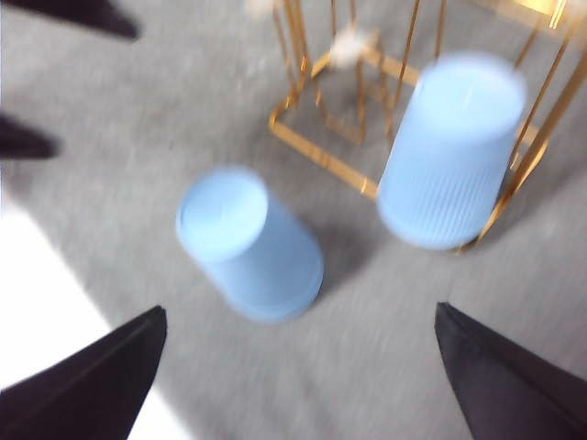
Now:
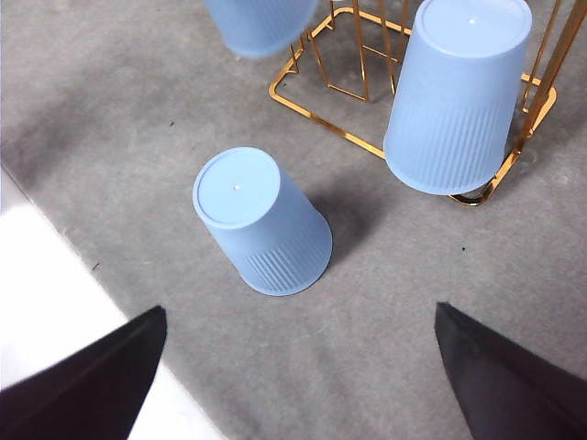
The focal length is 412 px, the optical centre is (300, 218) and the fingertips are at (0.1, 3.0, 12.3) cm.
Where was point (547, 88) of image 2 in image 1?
[541, 142]
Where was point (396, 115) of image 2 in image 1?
[392, 170]
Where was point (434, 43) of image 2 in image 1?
[431, 116]
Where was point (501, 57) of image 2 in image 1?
[494, 134]
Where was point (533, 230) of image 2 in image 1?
[517, 277]
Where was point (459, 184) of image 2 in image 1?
[449, 236]
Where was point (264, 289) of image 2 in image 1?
[253, 316]
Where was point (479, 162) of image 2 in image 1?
[468, 218]
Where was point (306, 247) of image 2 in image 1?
[296, 276]
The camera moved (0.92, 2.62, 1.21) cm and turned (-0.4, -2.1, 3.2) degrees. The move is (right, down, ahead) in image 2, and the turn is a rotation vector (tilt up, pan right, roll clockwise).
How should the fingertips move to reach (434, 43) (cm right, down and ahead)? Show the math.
Match in image 1: (431, 116)
Lens distortion: small
With the camera's turn undone = (431, 116) rotated by (0.4, 2.1, -3.2) degrees = (442, 104)
Parallax in y = 104 − 43 = 61 px
Pixels from centre = 104 − 218 = -114 px
Depth = (focal length × move down − pixels from centre × move ahead) ÷ parallax = (412 × 2.62 − (-114) × 1.21) ÷ 61 = (1079.44 − (-137.94)) ÷ 61 = 1217.38 ÷ 61 = 20.0 cm
Right of the camera = (x − centre x) × depth ÷ focal length = (434 − 300) × 20.0 ÷ 412 = 6.5 cm
Down from the camera = (y − centre y) × depth ÷ focal length = (43 − 218) × 20.0 ÷ 412 = -8.5 cm
From the fingertips = (right, down, depth) − fingertips = (6.5, -8.5, 20.0) − (0.1, 3.0, 12.3) = (6.4, -11.5, 7.7) cm
If I closed now, would that point be between the fingertips? no
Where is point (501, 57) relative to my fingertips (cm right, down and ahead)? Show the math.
Match in image 1: (494, 134)
Lens distortion: small
With the camera's turn undone = (494, 134) rotated by (0.4, 2.1, -3.2) degrees = (508, 118)
Parallax in y = 118 − 57 = 61 px
Pixels from centre = 118 − 218 = -100 px
Depth = (focal length × move down − pixels from centre × move ahead) ÷ parallax = (412 × 2.62 − (-100) × 1.21) ÷ 61 = (1079.44 − (-121)) ÷ 61 = 1200.44 ÷ 61 = 19.7 cm
Right of the camera = (x − centre x) × depth ÷ focal length = (501 − 300) × 19.7 ÷ 412 = 9.6 cm
Down from the camera = (y − centre y) × depth ÷ focal length = (57 − 218) × 19.7 ÷ 412 = -7.7 cm
From the fingertips = (right, down, depth) − fingertips = (9.6, -7.7, 19.7) − (0.1, 3.0, 12.3) = (9.5, -10.7, 7.4) cm
If I closed now, would that point be between the fingertips? no
